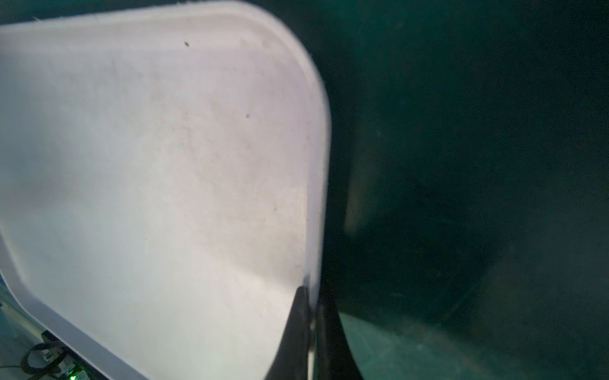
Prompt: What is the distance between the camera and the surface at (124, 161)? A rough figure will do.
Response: Roughly 11cm.

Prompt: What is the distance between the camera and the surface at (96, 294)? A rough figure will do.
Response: Roughly 17cm.

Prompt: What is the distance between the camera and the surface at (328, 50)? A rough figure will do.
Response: Roughly 6cm.

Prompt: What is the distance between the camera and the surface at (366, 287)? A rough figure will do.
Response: Roughly 8cm.

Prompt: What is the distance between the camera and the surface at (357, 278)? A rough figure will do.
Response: Roughly 8cm.

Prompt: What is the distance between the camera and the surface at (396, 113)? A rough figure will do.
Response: Roughly 6cm.

